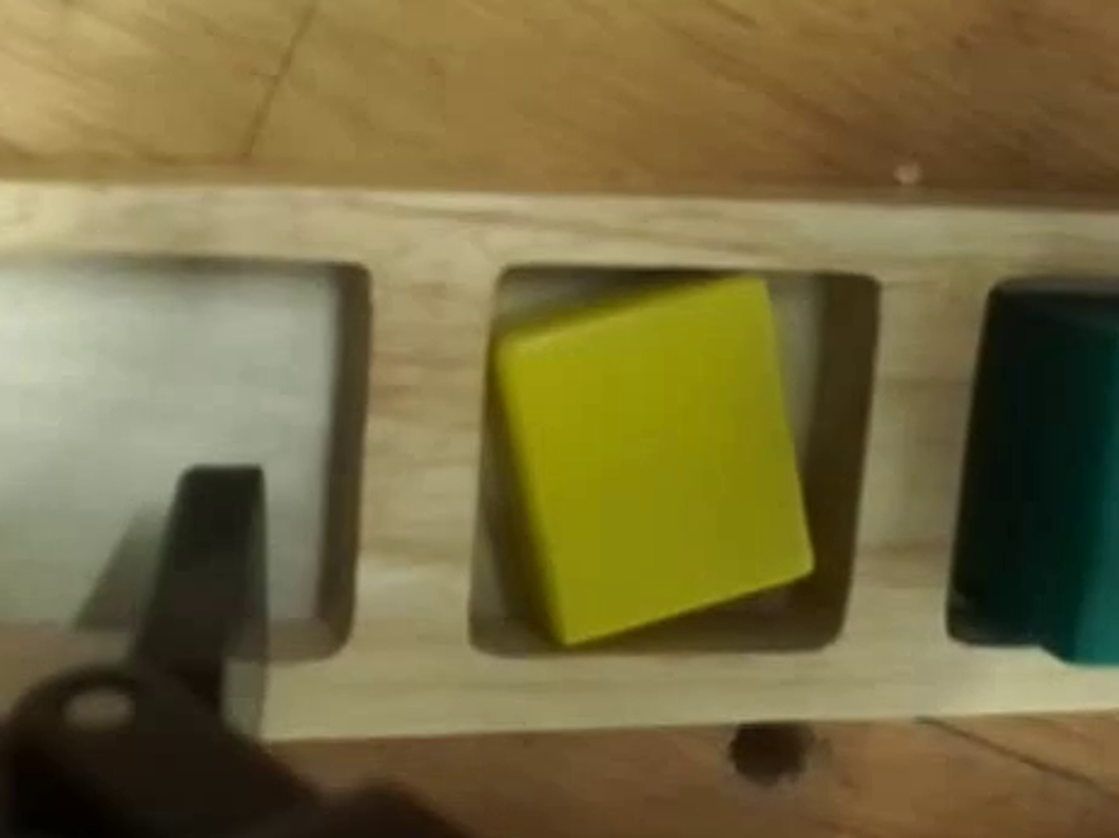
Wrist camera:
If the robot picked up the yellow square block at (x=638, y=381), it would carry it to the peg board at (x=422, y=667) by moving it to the left in the frame.
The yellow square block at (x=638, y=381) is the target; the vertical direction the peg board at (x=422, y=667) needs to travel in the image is up.
